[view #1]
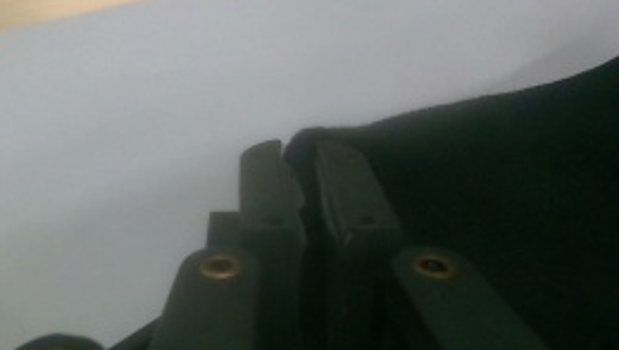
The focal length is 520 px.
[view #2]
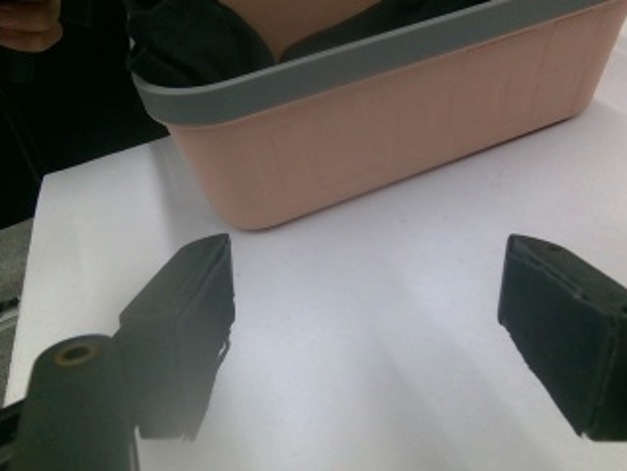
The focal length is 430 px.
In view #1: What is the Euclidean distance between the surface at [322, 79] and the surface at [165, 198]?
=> Around 5.0 inches.
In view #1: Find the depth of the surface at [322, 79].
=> Around 12.1 inches.
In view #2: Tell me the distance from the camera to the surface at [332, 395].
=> Around 6.6 inches.
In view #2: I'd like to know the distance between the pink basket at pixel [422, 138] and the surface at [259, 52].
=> Around 4.9 inches.
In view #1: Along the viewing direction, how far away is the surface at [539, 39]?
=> Around 15.4 inches.
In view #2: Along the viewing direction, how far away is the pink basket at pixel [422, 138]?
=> Around 8.8 inches.
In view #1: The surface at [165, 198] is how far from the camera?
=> Around 9.1 inches.
